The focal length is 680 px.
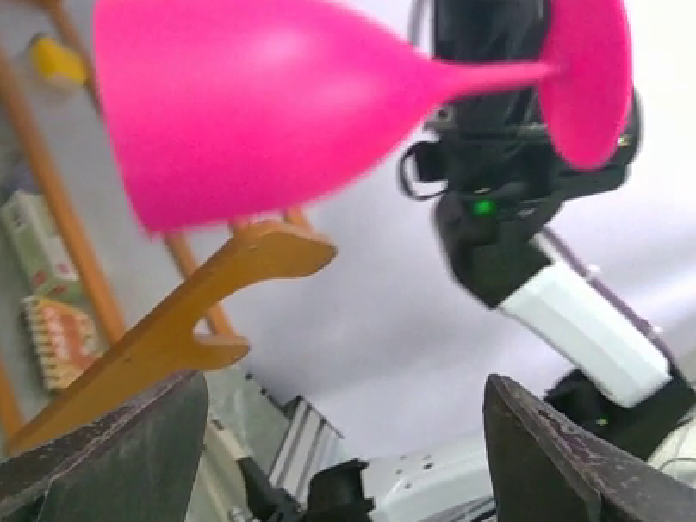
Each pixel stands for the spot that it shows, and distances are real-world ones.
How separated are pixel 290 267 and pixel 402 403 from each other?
0.497m

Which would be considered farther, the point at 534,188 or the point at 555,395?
the point at 555,395

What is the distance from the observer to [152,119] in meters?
0.203

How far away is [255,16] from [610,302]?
39.0cm

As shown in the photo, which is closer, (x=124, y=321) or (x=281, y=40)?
(x=281, y=40)

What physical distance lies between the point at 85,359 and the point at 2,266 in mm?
127

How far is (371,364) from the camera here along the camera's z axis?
92.4 cm

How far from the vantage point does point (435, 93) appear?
0.772 ft

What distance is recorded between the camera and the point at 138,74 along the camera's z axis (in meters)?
0.201

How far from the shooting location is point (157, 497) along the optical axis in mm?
116

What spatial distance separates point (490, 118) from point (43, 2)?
62.6 centimetres

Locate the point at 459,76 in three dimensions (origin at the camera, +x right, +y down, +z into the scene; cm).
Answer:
(3.9, -6.5, 24.0)

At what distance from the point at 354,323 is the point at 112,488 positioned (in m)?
0.812

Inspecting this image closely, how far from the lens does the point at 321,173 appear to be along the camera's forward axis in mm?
226

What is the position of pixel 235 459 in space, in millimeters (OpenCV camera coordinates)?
(-115, 203, 682)

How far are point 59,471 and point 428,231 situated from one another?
77.0 centimetres

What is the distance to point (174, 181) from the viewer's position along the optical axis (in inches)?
8.44

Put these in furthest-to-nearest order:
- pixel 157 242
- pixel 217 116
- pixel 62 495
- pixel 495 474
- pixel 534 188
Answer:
pixel 157 242, pixel 534 188, pixel 217 116, pixel 495 474, pixel 62 495

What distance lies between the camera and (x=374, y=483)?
62.8 cm

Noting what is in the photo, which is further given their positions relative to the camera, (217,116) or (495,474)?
(217,116)

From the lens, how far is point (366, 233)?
85.6 centimetres

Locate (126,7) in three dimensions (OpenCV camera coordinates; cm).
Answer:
(-6.7, -7.6, 21.0)

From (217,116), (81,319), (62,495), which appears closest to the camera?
(62,495)
